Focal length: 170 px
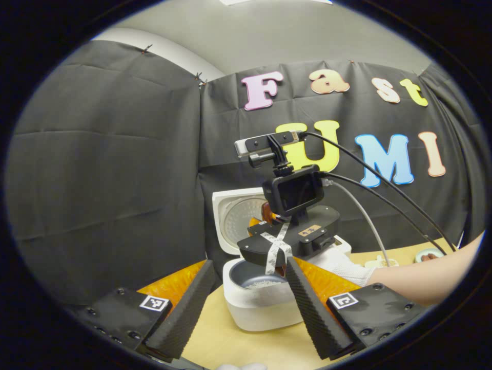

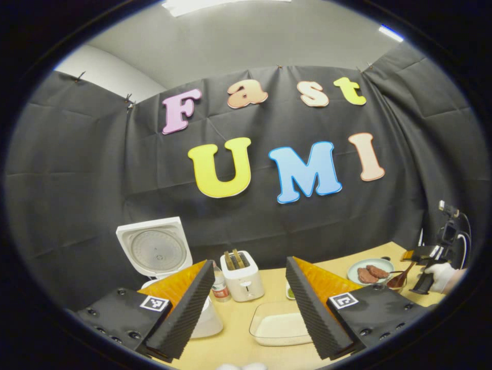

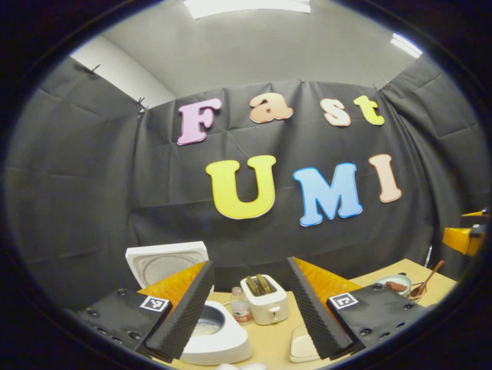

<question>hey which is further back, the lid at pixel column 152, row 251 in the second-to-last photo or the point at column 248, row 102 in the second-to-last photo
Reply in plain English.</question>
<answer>The point at column 248, row 102 in the second-to-last photo.</answer>
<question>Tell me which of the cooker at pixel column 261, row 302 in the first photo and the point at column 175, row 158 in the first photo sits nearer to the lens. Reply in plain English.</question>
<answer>It looks like the cooker at pixel column 261, row 302 in the first photo is nearer.</answer>
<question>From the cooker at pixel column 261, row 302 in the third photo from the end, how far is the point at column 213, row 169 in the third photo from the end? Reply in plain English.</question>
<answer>Around 35.3 inches, point to point.</answer>
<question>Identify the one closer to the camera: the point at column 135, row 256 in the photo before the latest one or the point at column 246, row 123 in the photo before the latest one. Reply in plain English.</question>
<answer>Closer: the point at column 135, row 256 in the photo before the latest one</answer>
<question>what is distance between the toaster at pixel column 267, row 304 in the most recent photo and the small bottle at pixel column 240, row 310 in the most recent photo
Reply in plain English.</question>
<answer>4.3 inches or so.</answer>
